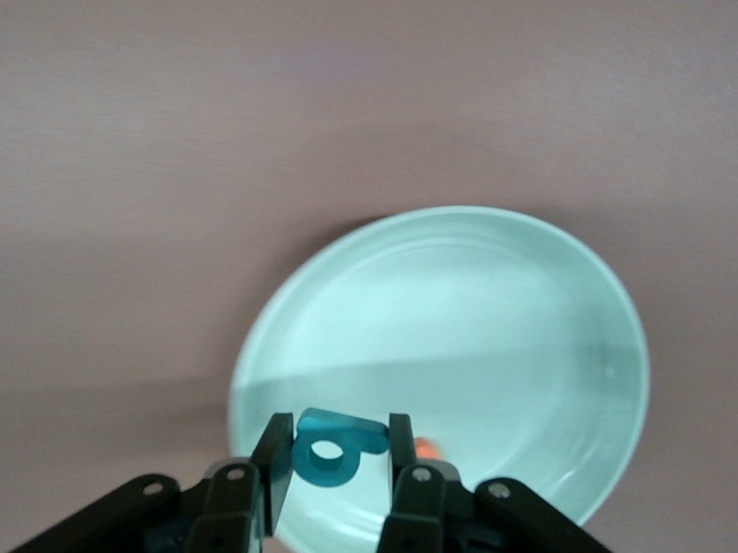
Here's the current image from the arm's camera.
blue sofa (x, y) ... not in the image
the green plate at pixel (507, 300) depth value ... 21.9 centimeters
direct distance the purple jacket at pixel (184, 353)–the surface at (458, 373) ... purple jacket not found
